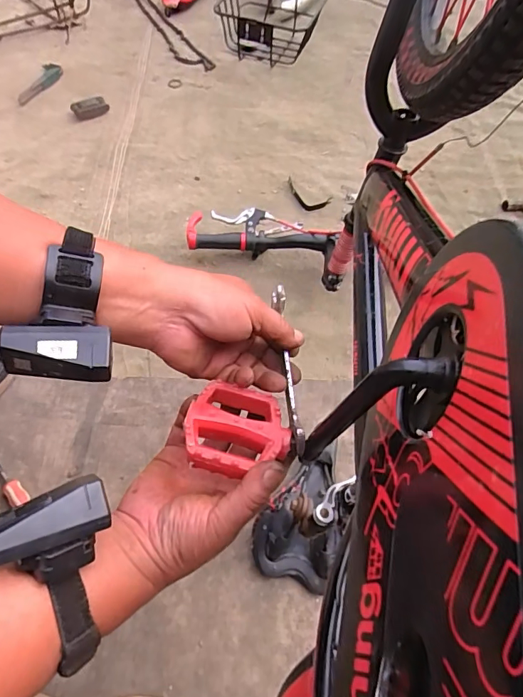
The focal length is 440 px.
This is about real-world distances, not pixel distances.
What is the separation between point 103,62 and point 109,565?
134.2cm

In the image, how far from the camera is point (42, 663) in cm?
23.2

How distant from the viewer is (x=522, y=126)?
109.9cm

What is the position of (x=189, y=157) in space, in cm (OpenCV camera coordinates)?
(-17.0, -44.3, 101.0)

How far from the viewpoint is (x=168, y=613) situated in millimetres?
579

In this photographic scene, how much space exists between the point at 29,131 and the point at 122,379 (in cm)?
74.3

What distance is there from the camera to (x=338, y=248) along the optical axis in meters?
0.752

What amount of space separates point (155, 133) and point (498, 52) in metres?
0.863

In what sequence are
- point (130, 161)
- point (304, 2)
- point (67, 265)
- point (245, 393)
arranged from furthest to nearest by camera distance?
1. point (304, 2)
2. point (130, 161)
3. point (245, 393)
4. point (67, 265)

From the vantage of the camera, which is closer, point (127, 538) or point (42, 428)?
point (127, 538)

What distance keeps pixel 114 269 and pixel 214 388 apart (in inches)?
4.78

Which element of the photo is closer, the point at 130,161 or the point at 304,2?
the point at 130,161

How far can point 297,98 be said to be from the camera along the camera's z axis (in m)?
1.105

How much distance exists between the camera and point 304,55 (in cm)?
118.6

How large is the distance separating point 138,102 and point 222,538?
1.113 m

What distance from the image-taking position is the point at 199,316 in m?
0.319

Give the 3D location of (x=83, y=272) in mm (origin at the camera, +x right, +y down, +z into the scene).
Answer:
(-117, -50, 279)

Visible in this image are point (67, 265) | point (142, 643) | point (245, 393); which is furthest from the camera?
point (142, 643)

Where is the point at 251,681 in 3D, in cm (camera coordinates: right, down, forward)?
(-1.5, 42.0, 56.2)

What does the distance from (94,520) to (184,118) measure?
1039 mm

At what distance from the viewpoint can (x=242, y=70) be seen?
46.34 inches

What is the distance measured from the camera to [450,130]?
104.6 cm

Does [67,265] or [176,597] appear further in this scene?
[176,597]
